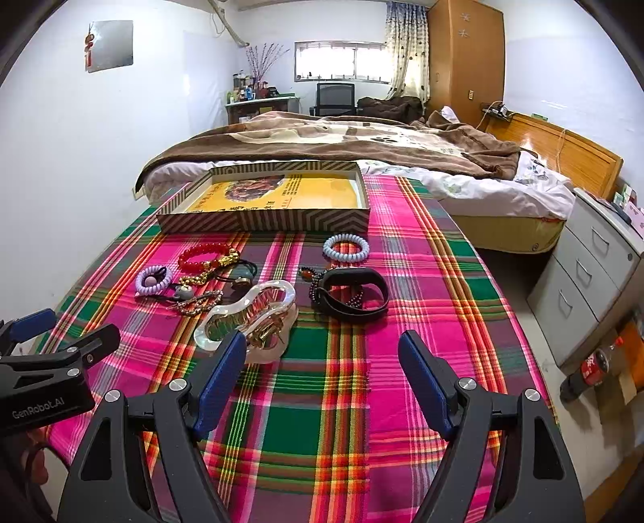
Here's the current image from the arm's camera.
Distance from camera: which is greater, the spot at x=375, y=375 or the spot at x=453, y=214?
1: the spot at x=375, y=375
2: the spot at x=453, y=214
2: the spot at x=453, y=214
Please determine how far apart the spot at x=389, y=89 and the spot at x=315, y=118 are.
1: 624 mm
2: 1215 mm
2: 1215 mm
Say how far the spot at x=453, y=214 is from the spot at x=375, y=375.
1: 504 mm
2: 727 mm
2: 727 mm
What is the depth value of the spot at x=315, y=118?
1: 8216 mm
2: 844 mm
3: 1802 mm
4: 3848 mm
3: 1802 mm
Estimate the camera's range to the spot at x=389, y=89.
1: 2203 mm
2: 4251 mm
1: 2203 mm
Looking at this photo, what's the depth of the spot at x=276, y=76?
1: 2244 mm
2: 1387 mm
1: 2244 mm
